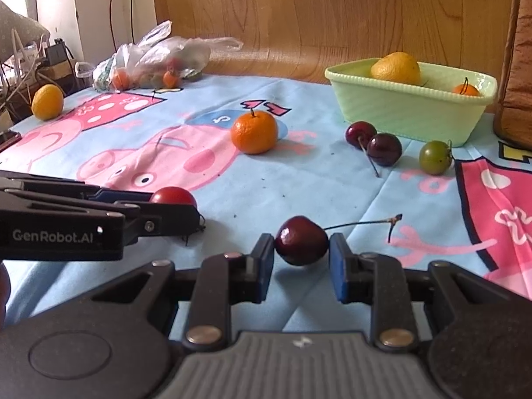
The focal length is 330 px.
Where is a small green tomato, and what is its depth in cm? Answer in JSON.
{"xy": [436, 157], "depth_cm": 23.0}
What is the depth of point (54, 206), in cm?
10.5
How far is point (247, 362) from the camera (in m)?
0.049
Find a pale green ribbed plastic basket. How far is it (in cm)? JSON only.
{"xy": [409, 111], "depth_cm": 28.2}
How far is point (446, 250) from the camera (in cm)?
16.8
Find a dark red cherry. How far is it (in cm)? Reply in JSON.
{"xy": [301, 240], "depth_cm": 14.2}
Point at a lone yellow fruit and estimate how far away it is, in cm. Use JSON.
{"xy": [47, 102], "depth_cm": 43.4}
